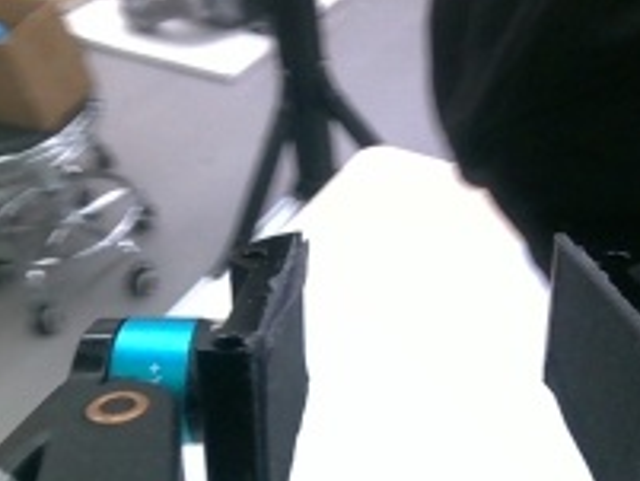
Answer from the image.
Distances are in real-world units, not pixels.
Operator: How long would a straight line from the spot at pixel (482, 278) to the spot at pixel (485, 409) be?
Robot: 0.4 feet
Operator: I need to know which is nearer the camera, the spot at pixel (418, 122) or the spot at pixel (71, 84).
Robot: the spot at pixel (71, 84)
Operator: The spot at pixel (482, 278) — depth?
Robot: 2.0 feet
